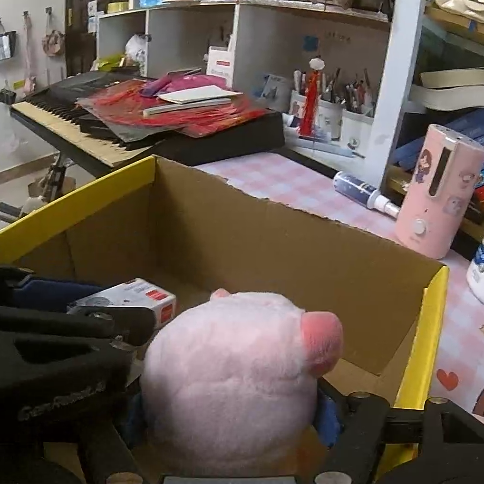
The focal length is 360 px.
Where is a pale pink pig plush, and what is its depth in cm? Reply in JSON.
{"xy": [228, 382], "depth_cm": 9.7}
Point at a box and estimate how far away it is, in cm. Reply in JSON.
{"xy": [168, 223], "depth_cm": 30.2}
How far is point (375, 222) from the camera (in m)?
0.464
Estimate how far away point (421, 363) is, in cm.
14.2
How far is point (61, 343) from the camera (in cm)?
8.4
